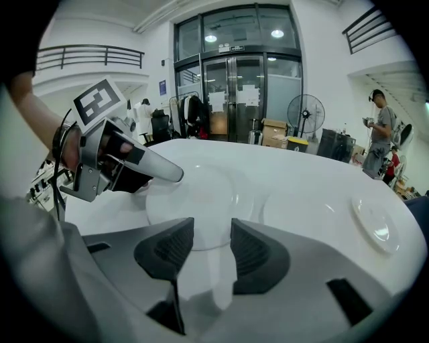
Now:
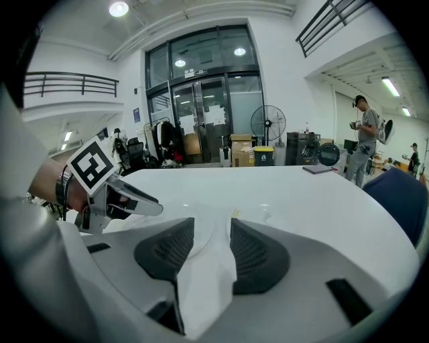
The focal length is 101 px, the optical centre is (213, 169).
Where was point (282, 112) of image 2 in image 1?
[322, 105]
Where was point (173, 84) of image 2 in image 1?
[204, 58]
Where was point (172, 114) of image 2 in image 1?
[201, 89]
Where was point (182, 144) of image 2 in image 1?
[208, 122]
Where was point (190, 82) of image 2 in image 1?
[224, 57]
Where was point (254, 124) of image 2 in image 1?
[291, 112]
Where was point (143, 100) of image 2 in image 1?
[170, 73]
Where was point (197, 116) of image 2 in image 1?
[228, 94]
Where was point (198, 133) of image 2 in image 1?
[228, 112]
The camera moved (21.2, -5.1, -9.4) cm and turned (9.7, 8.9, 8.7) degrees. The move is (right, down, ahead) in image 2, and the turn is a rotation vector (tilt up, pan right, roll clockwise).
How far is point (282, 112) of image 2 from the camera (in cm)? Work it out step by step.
Same point in image 1: (322, 105)
Lens distortion: too large to triangulate
Estimated depth ~ 194.9 cm
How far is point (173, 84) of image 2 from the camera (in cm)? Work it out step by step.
Same point in image 1: (204, 58)
Lens distortion: too large to triangulate
Estimated depth ~ 236.9 cm
